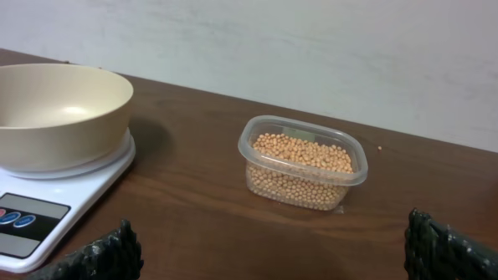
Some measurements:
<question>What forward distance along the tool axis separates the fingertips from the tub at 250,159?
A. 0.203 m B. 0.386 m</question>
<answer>A. 0.203 m</answer>
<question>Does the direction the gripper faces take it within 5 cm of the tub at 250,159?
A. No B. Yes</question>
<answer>A. No</answer>
